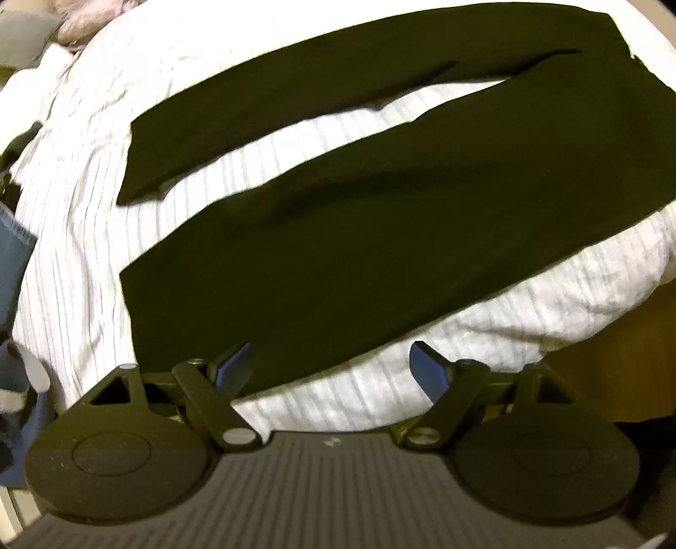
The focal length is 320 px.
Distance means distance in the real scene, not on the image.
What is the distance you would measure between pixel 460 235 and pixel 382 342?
11.1cm

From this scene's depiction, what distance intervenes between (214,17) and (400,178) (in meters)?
0.56

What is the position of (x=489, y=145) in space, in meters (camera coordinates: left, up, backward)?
(-0.141, 0.121, -0.251)

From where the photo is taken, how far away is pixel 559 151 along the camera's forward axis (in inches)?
9.06

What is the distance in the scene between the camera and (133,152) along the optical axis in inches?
14.16

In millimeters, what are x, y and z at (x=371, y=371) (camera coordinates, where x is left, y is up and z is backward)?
(-30, -80, -262)

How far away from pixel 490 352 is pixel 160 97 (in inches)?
21.84

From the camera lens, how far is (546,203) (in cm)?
23.7

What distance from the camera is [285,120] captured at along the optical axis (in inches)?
12.38

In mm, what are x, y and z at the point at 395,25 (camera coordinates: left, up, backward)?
(-78, 329, -315)

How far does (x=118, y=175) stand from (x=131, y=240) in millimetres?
121

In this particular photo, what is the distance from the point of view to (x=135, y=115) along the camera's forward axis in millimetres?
390

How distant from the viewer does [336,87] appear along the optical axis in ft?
1.01

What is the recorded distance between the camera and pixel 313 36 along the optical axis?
1.126ft

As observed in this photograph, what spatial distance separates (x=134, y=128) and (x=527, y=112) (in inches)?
20.53

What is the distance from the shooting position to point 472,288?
0.815 ft

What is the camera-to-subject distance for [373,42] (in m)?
0.31

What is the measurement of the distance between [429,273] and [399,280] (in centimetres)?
2.6
